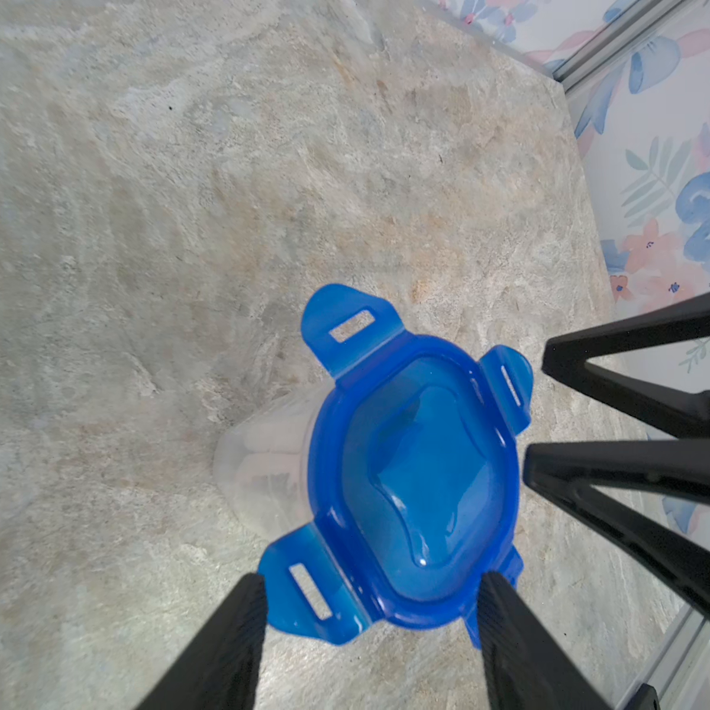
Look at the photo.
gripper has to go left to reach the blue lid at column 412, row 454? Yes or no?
no
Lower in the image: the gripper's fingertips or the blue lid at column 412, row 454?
the gripper's fingertips
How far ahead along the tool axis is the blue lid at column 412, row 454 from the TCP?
approximately 3.6cm
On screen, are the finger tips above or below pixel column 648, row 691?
above
